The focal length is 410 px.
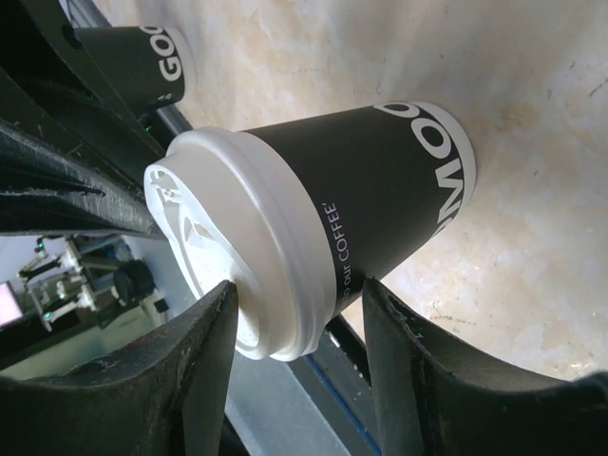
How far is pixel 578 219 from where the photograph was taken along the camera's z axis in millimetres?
155

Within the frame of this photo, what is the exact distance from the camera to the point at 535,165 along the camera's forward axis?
0.160m

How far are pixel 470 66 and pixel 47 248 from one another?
3.322 metres

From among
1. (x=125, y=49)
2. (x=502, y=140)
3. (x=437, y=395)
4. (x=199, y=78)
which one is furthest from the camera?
(x=199, y=78)

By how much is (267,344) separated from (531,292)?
12.6 centimetres

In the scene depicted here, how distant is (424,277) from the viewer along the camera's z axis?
0.771 feet

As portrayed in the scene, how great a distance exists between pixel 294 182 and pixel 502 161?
0.098 m

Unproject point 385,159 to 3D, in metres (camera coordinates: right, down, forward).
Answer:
(0.029, -0.025, 0.148)

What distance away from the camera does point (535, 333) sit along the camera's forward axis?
0.621 feet

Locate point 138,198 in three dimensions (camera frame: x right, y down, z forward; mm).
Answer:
(-66, -12, 164)

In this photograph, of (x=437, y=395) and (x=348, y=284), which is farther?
(x=348, y=284)

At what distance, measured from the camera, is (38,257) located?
2843 mm

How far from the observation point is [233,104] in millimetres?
336

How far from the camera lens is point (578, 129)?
0.469 ft

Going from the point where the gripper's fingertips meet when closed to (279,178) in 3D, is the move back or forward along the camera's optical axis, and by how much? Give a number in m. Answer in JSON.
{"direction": "back", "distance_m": 0.025}

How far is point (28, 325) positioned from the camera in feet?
11.828

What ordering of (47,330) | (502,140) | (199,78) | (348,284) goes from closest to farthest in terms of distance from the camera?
(348,284) < (502,140) < (199,78) < (47,330)

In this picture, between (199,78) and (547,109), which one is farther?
(199,78)

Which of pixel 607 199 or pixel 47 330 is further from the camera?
pixel 47 330

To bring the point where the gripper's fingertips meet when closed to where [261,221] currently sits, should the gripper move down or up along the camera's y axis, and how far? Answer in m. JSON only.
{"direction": "up", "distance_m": 0.023}

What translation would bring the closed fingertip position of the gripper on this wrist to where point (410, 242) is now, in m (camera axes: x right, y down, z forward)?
(0.042, -0.016, 0.008)

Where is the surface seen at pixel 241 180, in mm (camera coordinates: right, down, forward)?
(-18, -14, 120)

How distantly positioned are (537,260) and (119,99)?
0.619ft

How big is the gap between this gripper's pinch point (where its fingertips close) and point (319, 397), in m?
0.301

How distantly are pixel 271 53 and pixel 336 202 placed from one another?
17.8 centimetres

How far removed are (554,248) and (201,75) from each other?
1.016ft

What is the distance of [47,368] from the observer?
4.313 metres
